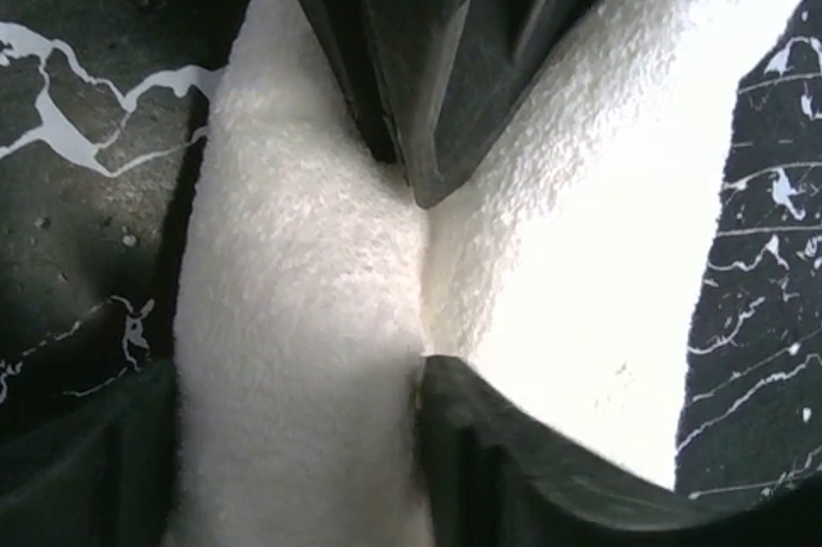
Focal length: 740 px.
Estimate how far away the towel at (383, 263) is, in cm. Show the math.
Physical size ≈ 10.8 cm
Opposite edges: (194, 213), (686, 345)
Apparent size = √((686 - 194)² + (345 - 213)²) = 509 px
Depth = focal length × physical size / apparent size = 740 × 10.8 / 509 = 15.7 cm
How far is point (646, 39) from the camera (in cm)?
13.3
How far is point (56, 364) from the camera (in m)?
0.150
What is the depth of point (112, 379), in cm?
15.5
